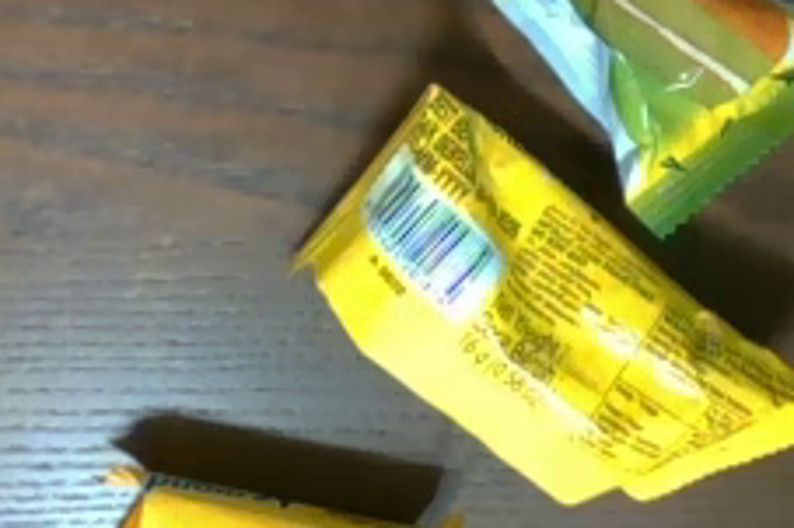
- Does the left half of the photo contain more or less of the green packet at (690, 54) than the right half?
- less
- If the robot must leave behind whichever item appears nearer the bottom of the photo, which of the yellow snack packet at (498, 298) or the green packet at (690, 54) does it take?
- the green packet
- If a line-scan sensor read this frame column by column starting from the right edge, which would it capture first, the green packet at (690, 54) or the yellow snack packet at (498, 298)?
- the green packet
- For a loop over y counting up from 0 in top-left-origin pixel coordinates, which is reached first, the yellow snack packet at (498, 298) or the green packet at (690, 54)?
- the green packet
